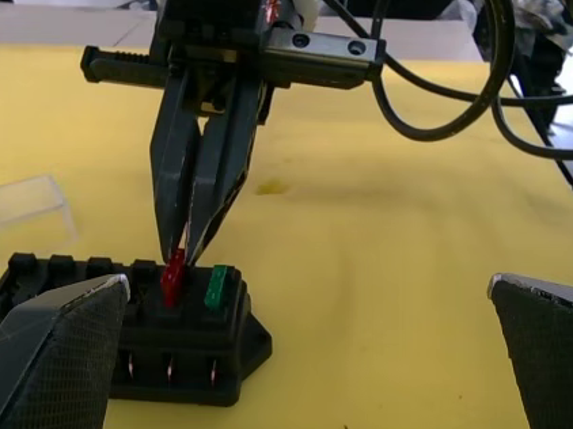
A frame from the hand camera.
how far is it the spot at pixel x=57, y=401 to the spot at pixel x=159, y=281
A: 110 millimeters
B: 74 millimeters
=> A
Depth of the spot at pixel x=481, y=216 from the viewer?
A: 188 millimeters
B: 411 millimeters
C: 127 millimeters
D: 278 millimeters
=> D
whether the spot at pixel x=193, y=156 is farther from the viewer than the spot at pixel x=25, y=308
A: Yes
B: No
=> A
From the spot at pixel x=300, y=391, how far is the spot at pixel x=193, y=156?
A: 21 millimeters
B: 44 millimeters
C: 10 millimeters
D: 91 millimeters
=> D
camera to the spot at pixel x=57, y=401 distance pls
A: 106 millimeters
B: 68 millimeters
=> B
Tell me how far into the scene the spot at pixel x=300, y=391 sits, measured from the camera.
A: 105 millimeters
B: 179 millimeters
=> B
I want to know how far the spot at pixel x=159, y=376 is from the camera.
A: 345 millimeters
B: 169 millimeters
C: 703 millimeters
=> B
Tell me the distance from the camera to the spot at pixel x=159, y=281.
A: 47 millimeters
B: 177 millimeters
C: 91 millimeters
D: 24 millimeters
=> B
